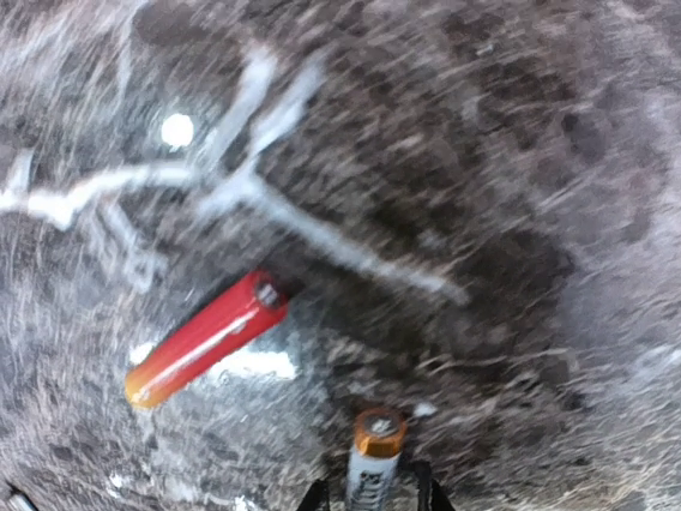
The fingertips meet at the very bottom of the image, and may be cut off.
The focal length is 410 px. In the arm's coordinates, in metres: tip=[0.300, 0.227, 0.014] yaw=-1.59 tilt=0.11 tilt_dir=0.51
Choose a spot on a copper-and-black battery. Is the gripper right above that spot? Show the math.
Copper-and-black battery: at (379, 426)
Going straight down, the gripper lands at: (373, 497)
Offset right in the picture ~ 0.002 m
Offset up in the picture ~ 0.026 m
Picture right, in the arm's axes = (cos(yaw), sin(yaw)) = (cos(-1.59), sin(-1.59)) = (-0.019, -1.000)
Picture up, in the arm's axes = (-sin(yaw), cos(yaw)) = (1.000, -0.019)
Move = offset right * picture right + offset up * picture up = 0.002 * (-0.019, -1.000) + 0.026 * (1.000, -0.019) = (0.026, -0.002) m
Target = tip + move = (0.300, 0.227) + (0.026, -0.002) = (0.326, 0.225) m
Length of the move = sqrt(0.026**2 + (-0.002)**2) = 0.026 m
Lined up (within 0.02 m)? 0.026 >= 0.02, so no
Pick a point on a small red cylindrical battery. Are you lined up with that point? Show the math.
Small red cylindrical battery: at (252, 306)
Going straight down, the gripper lands at: (373, 497)
Offset right in the picture ~ -0.019 m
Offset up in the picture ~ 0.055 m
Picture right, in the arm's axes = (cos(yaw), sin(yaw)) = (cos(-1.59), sin(-1.59)) = (-0.019, -1.000)
Picture up, in the arm's axes = (-sin(yaw), cos(yaw)) = (1.000, -0.019)
Move = offset right * picture right + offset up * picture up = -0.019 * (-0.019, -1.000) + 0.055 * (1.000, -0.019) = (0.055, 0.018) m
Target = tip + move = (0.300, 0.227) + (0.055, 0.018) = (0.355, 0.245) m
Length of the move = sqrt(0.055**2 + 0.018**2) = 0.058 m
Lined up (within 0.02 m)? 0.058 >= 0.02, so no
